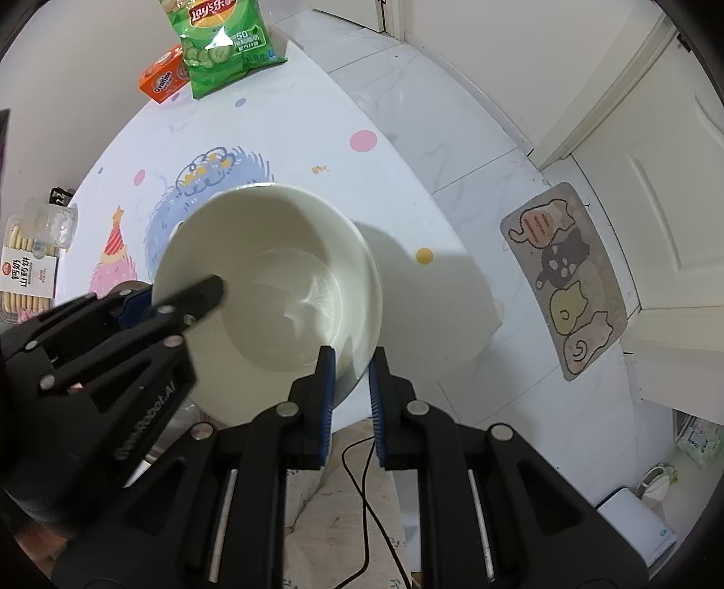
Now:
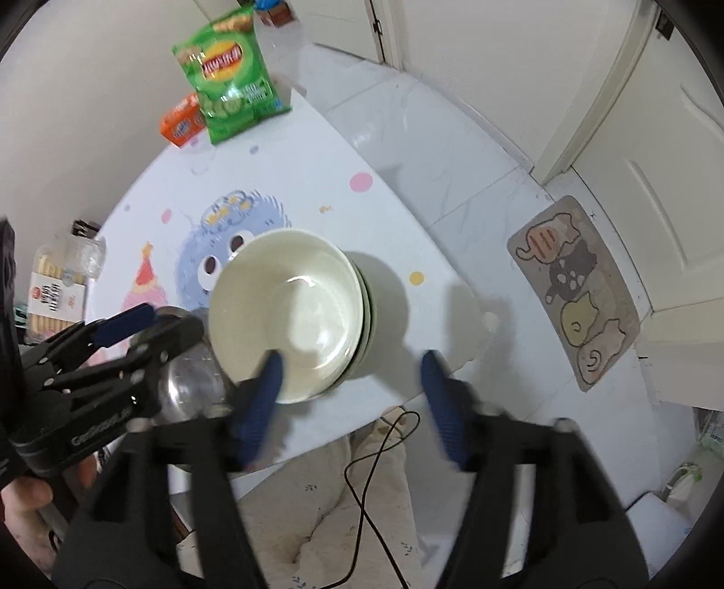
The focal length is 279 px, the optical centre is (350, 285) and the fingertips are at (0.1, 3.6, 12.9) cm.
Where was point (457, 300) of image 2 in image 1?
[470, 283]
